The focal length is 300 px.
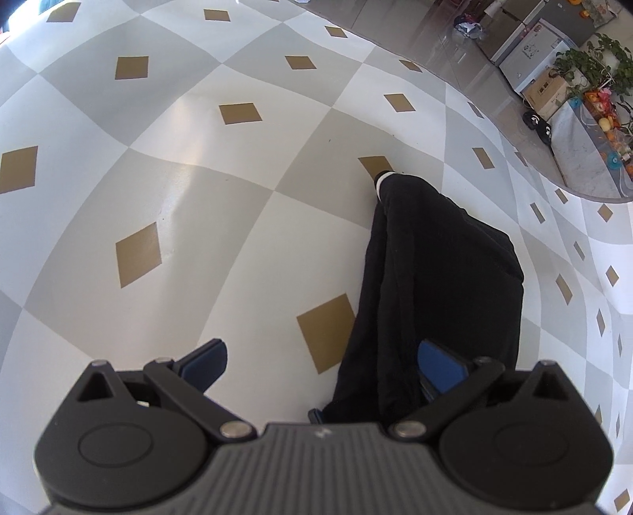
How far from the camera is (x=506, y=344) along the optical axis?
0.237 m

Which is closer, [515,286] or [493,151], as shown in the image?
[515,286]

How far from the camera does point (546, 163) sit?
1.301m

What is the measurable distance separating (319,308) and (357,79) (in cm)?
38.9

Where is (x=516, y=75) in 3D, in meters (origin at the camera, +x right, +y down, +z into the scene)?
(1.565, -1.606, 1.580)

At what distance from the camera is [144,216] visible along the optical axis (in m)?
0.218

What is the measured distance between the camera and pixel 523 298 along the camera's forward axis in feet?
0.965

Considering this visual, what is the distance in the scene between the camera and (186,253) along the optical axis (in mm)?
209

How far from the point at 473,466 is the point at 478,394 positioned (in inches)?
1.28

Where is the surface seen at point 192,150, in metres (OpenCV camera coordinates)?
(-0.126, -0.119, 0.248)

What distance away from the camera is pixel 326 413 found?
0.177 meters

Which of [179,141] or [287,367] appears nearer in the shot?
[287,367]

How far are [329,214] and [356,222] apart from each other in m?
0.025

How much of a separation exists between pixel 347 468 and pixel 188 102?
0.363 meters

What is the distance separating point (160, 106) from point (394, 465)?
14.57 inches

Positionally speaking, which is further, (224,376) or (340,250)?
(340,250)

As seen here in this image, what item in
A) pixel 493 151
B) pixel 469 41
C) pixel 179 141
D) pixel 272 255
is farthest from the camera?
pixel 469 41

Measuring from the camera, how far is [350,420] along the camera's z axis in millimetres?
177

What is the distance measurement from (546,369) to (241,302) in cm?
18.2

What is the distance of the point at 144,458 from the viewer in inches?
1.72

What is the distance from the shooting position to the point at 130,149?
0.768 ft

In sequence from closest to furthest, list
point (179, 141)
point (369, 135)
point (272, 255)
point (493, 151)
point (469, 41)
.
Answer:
point (272, 255) → point (179, 141) → point (369, 135) → point (493, 151) → point (469, 41)

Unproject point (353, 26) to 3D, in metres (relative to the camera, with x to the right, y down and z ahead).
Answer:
(0.158, -1.256, 1.100)
